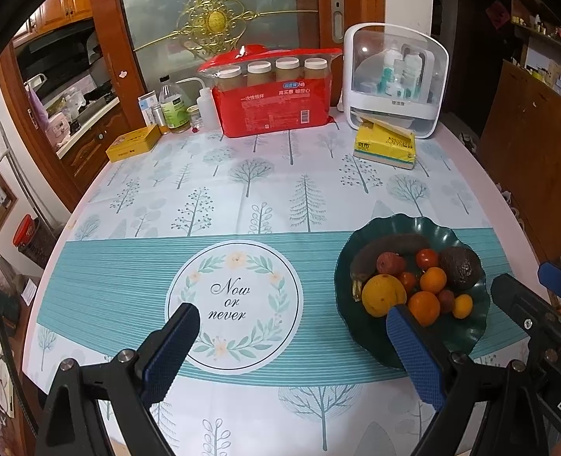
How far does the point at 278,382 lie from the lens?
0.786ft

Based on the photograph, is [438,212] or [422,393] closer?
[422,393]

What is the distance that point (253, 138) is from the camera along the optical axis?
580mm

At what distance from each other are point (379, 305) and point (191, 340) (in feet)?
0.706

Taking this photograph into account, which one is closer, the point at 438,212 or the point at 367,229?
the point at 367,229

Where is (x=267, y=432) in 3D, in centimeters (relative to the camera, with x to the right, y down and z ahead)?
(-1.8, 23.2, 20.0)

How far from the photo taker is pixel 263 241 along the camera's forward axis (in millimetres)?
373

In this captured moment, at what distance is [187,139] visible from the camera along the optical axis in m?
0.632

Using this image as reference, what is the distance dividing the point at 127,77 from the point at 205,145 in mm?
445

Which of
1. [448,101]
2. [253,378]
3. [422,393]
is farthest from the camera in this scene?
[448,101]

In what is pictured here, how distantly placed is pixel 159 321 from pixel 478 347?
1.515ft

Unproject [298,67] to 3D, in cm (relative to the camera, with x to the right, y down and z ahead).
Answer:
(3.7, -36.9, 46.0)

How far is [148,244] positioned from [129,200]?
176mm

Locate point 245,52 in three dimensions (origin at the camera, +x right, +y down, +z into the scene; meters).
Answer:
(-0.084, -0.406, 0.439)

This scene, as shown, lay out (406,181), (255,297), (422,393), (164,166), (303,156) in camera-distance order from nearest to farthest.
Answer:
(422,393) → (255,297) → (406,181) → (303,156) → (164,166)

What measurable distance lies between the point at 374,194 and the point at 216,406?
1.385 ft

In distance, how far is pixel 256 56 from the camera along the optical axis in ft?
1.433

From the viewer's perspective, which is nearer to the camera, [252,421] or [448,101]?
[252,421]

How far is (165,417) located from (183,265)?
234mm

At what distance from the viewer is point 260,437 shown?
196 mm

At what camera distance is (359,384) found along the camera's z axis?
226mm

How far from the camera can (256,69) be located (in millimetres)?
448

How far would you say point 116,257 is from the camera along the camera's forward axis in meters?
0.383
